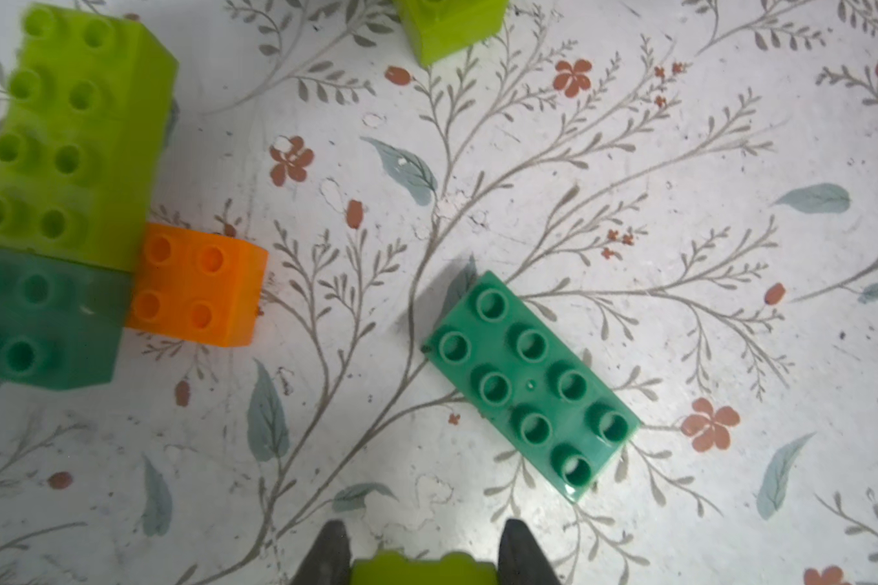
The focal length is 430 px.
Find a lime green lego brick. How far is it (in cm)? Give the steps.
Position in the image: (79, 141)
Endpoints: (54, 256), (103, 17)
Apparent size = sqrt((103 - 54)**2 + (256 - 17)**2) = 244 px
Real size ~ 6.3 cm
Depth = focal length * real size / apparent size = 430 * 6.3 / 244 = 11.1 cm
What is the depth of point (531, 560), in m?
0.08
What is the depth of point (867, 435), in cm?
14.6
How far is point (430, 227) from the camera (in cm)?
15.1
